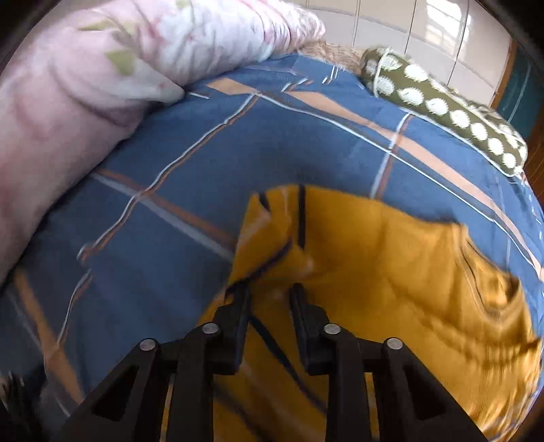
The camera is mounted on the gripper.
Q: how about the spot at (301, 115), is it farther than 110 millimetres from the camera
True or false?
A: true
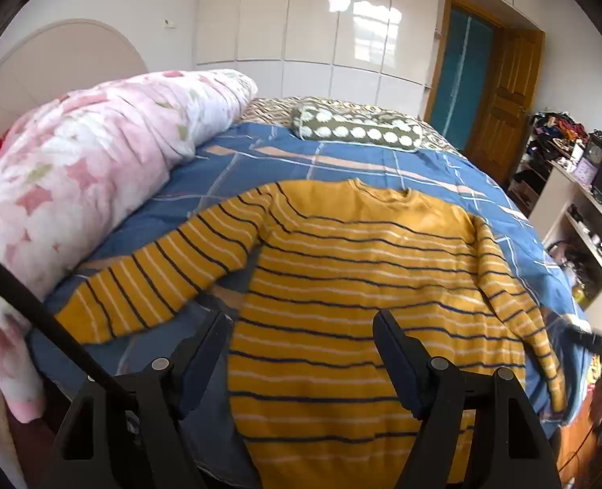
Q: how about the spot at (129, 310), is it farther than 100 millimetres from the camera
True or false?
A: true
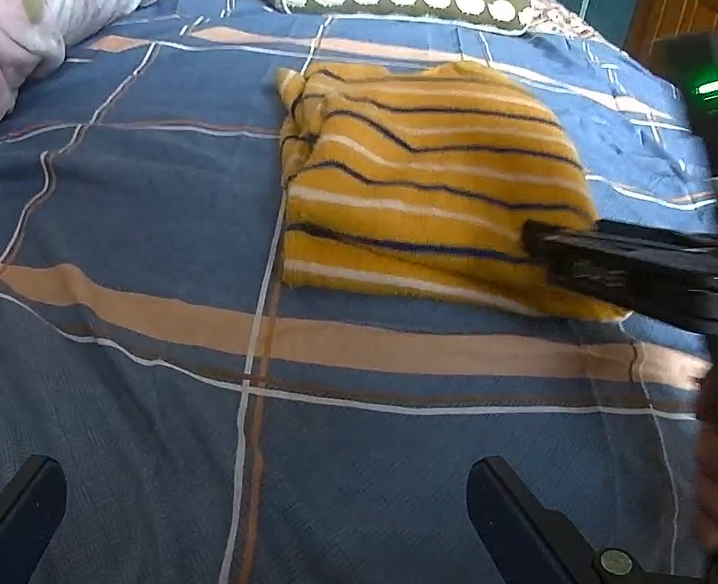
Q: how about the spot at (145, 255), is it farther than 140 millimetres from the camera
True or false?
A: true
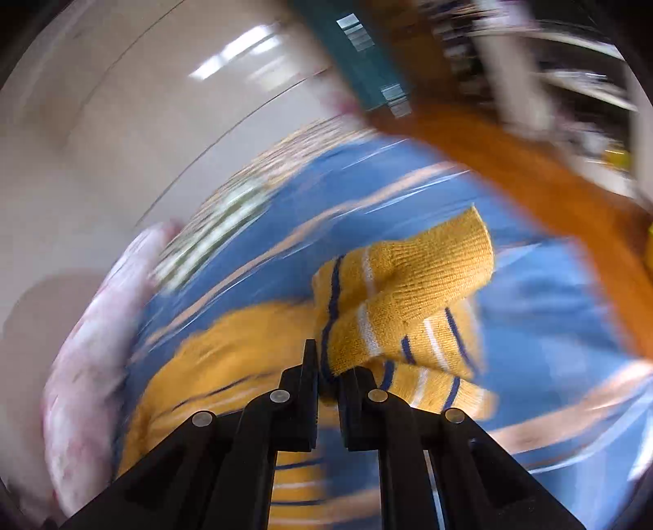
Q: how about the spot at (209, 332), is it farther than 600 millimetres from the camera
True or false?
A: false
